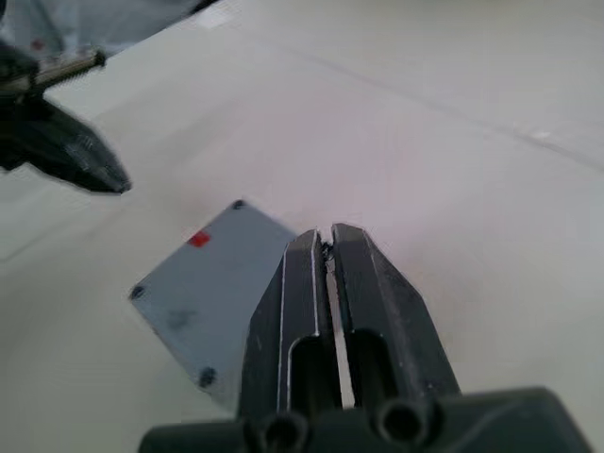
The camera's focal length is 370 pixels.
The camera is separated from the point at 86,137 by 19 cm.
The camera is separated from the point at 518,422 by 5 cm.
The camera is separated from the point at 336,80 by 37 cm.
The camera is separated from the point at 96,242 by 27 cm.
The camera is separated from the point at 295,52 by 42 cm.
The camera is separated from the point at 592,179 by 24 cm.
